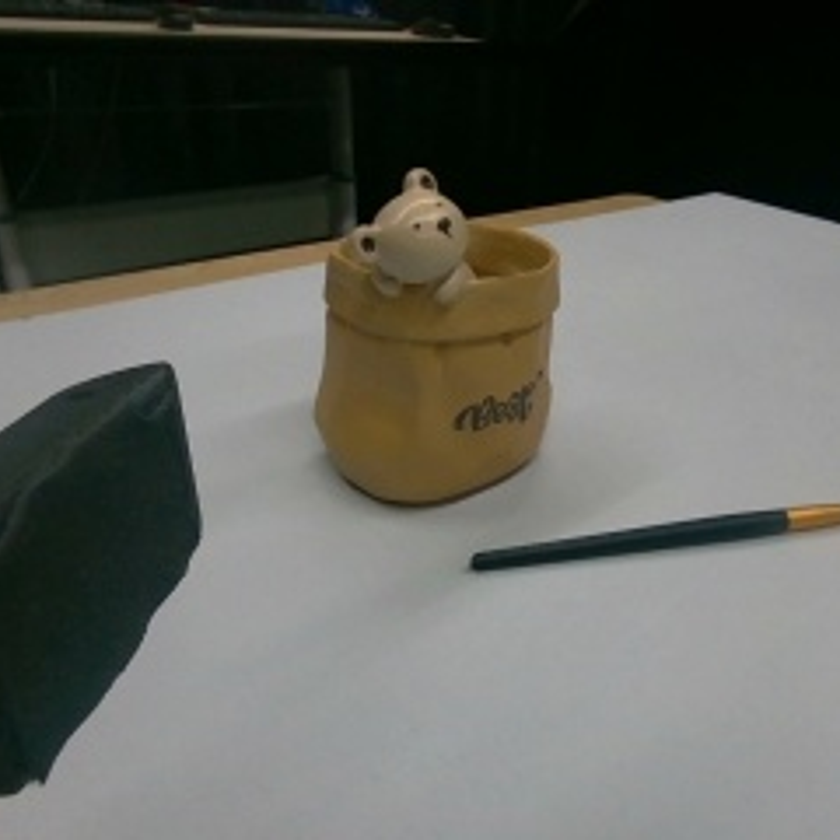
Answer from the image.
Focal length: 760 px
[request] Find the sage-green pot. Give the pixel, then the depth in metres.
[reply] Can't see any sage-green pot.
[request] I want to know how far the tan sack-shaped pot is from the camera. Give it in metres. Round it. Number only.
[reply] 0.24
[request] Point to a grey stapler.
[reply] Not in the image.
